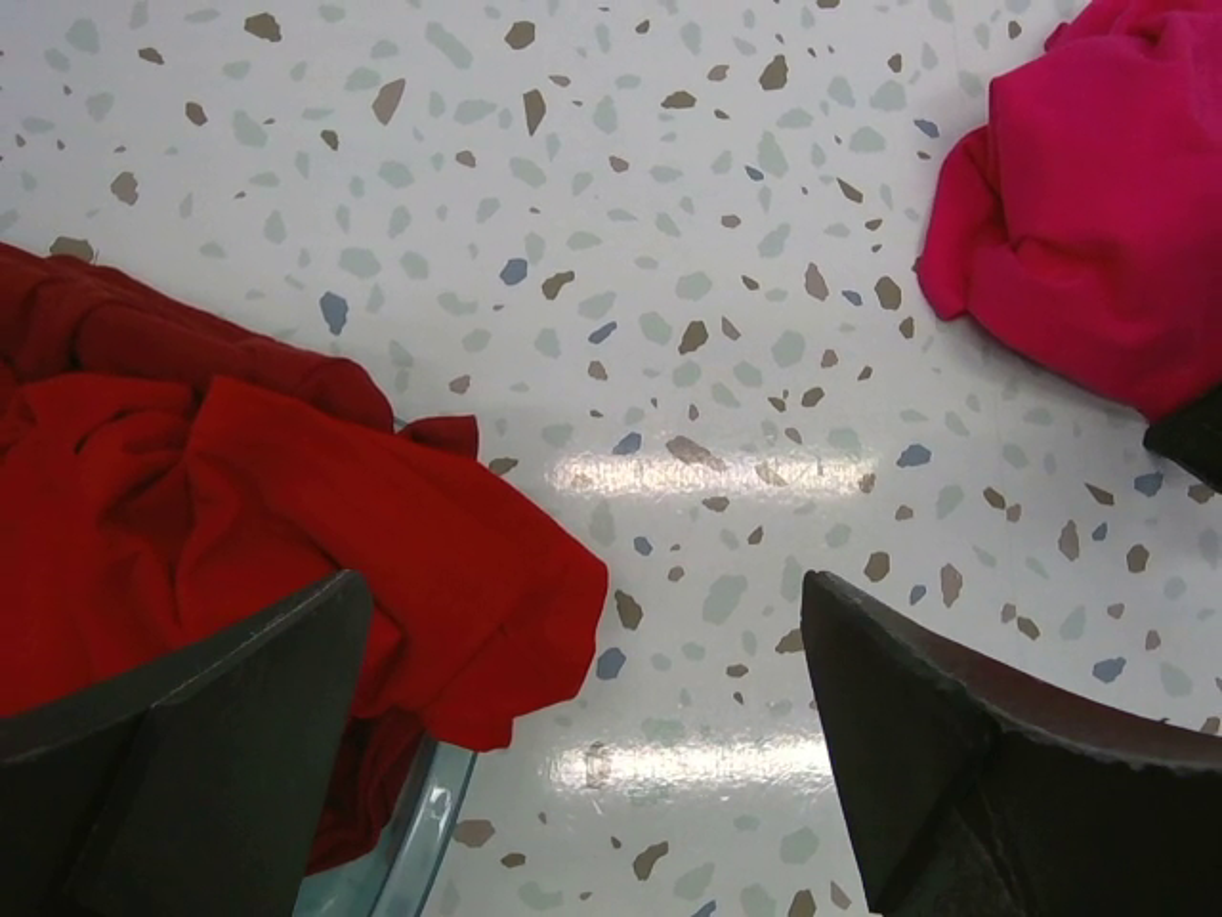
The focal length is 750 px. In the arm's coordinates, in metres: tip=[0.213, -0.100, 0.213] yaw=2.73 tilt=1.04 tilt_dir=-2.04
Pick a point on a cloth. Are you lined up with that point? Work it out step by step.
Cloth: at (1075, 228)
Spot straight below the gripper: (558, 600)
Gap right in the image ≈ 0.239 m
Gap up in the image ≈ 0.172 m
Image right, in the arm's axes = (cos(yaw), sin(yaw)) = (cos(2.73), sin(2.73)) = (-0.916, 0.400)
Image up, in the arm's axes = (-sin(yaw), cos(yaw)) = (-0.400, -0.916)
Move = gap right · image right + gap up · image up = 0.239 · (-0.916, 0.400) + 0.172 · (-0.400, -0.916) = (-0.288, -0.062) m
Goal = tip + move = (0.213, -0.100) + (-0.288, -0.062) = (-0.075, -0.162) m
Length of the move = √((-0.288)² + (-0.062)²) = 0.295 m
Lined up (within 0.02 m)? 0.295 ≥ 0.02, so no
